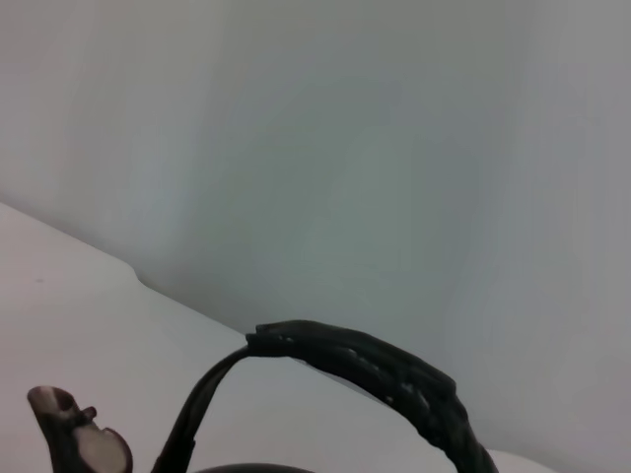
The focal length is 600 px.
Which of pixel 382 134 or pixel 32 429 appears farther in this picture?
pixel 382 134

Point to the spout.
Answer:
(74,444)

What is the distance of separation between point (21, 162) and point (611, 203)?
613mm

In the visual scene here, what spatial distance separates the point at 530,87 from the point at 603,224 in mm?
101

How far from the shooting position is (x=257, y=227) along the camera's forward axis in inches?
21.05

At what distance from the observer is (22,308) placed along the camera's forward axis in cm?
47.7

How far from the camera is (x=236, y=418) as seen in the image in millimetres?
397

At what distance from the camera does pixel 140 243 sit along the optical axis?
611mm

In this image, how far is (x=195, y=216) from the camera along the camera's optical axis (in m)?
0.571

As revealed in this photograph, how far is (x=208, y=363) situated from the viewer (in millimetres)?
458

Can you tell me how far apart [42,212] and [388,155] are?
16.91 inches

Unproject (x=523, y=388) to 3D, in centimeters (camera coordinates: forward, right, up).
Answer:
(42.9, 14.3, -10.8)

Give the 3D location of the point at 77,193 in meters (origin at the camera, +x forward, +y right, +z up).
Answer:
(0.649, -0.264, 0.048)

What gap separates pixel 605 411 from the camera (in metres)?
0.400

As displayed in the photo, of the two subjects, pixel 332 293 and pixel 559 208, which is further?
pixel 332 293

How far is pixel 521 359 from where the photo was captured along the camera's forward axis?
42.8cm

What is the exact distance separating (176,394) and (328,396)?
11.1 centimetres

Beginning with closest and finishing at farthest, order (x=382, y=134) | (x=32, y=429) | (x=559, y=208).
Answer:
(x=32, y=429) → (x=559, y=208) → (x=382, y=134)
